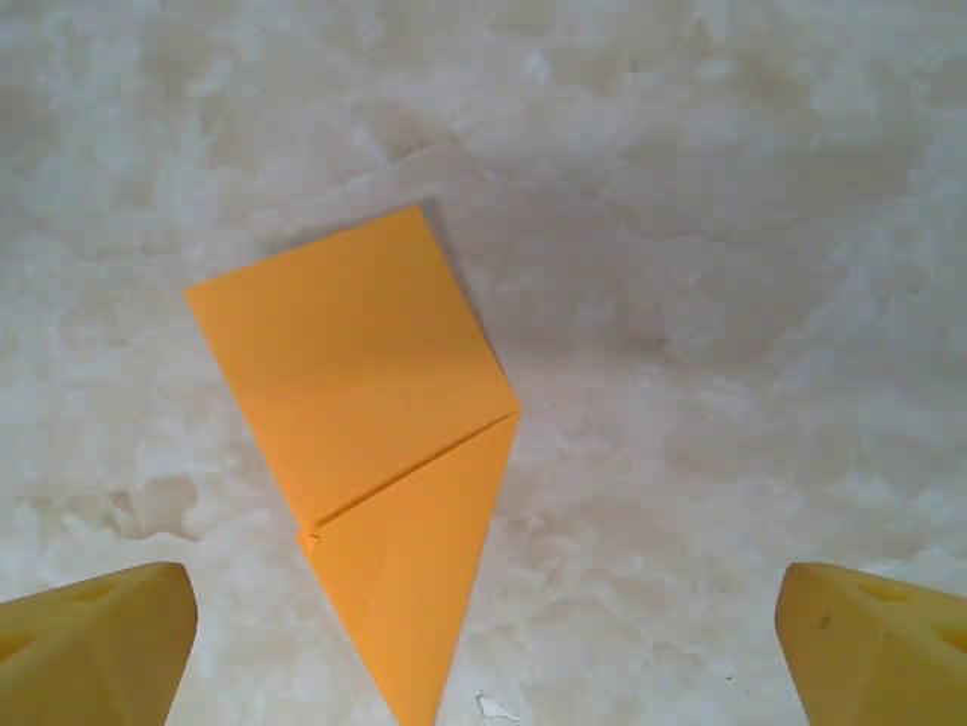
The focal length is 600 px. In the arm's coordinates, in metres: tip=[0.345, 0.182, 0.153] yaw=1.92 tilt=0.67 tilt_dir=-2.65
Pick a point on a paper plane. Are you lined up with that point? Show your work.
Paper plane: pixel (364, 374)
Where the gripper would land if lowered vertically: (526, 537)
Gap right in the image ≈ -0.061 m
Gap up in the image ≈ 0.063 m
Image right, in the arm's axes = (cos(yaw), sin(yaw)) = (cos(1.92), sin(1.92)) = (-0.342, 0.940)
Image up, in the arm's axes = (-sin(yaw), cos(yaw)) = (-0.940, -0.342)
Move = gap right * image right + gap up * image up = -0.061 * (-0.342, 0.940) + 0.063 * (-0.940, -0.342) = (-0.038, -0.079) m
Target = tip + move = (0.345, 0.182) + (-0.038, -0.079) = (0.307, 0.103) m
Distance to move = sqrt((-0.038)^2 + (-0.079)^2) = 0.088 m
Lined up (within 0.02 m)? 0.088 >= 0.02, so no
